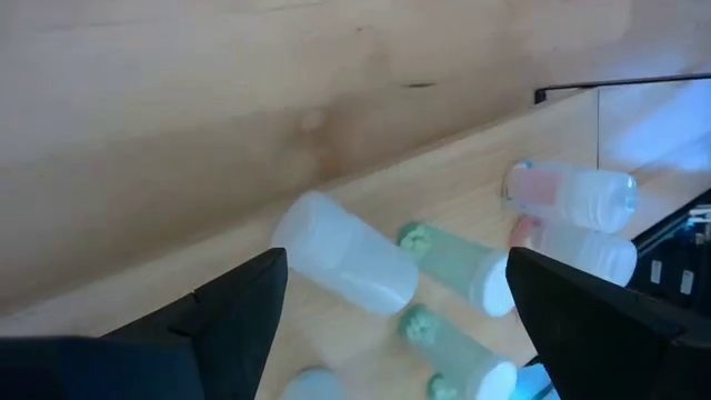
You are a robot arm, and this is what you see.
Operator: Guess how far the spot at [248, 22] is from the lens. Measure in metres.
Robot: 0.177 metres
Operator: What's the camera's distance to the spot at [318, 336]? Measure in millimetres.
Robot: 187 millimetres
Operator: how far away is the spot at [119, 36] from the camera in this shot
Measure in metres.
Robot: 0.153 metres
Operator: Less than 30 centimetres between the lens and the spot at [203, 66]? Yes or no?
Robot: yes
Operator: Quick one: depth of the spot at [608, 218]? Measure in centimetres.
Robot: 18.4 centimetres
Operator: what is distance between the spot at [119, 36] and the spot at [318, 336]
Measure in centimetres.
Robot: 16.7 centimetres
